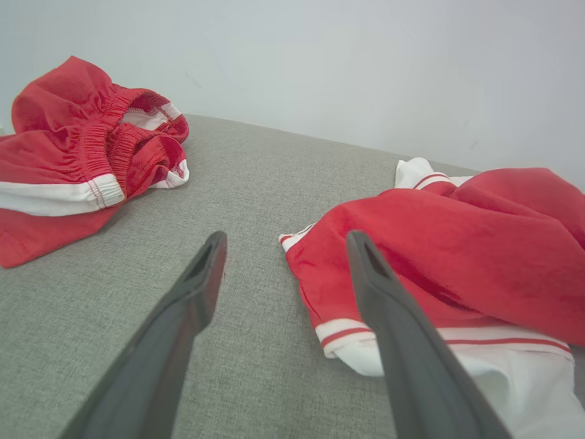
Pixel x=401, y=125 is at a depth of 58 cm.
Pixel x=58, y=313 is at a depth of 17 cm.
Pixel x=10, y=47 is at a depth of 62 cm.
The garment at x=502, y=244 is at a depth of 17 cm.
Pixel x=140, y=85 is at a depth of 62 cm.
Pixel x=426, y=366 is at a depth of 6 cm.
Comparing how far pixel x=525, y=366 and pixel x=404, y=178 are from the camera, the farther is pixel x=404, y=178.
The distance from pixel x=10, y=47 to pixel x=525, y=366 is 101 cm.
